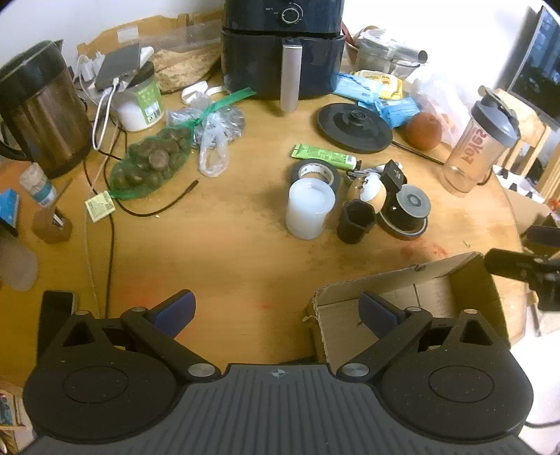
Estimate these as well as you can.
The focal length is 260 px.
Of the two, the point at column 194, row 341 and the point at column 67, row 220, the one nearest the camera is the point at column 194, row 341.
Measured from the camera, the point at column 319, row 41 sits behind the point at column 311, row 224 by seven centimetres.
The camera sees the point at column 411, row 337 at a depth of seven centimetres.
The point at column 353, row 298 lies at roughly twenty-nine centimetres from the camera.
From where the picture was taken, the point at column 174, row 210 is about thirty-five centimetres away.
